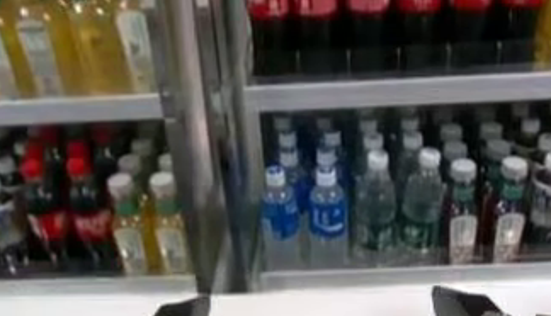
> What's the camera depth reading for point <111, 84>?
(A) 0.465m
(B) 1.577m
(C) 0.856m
(C)
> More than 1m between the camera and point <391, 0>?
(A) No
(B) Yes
(A)
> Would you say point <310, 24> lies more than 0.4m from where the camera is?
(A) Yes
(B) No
(A)
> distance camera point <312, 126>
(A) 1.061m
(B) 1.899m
(A)
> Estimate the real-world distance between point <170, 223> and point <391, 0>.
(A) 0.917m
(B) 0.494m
(B)
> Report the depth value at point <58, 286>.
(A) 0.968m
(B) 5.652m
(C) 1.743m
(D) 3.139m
(A)
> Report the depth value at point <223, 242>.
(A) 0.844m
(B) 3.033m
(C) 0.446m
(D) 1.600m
(A)
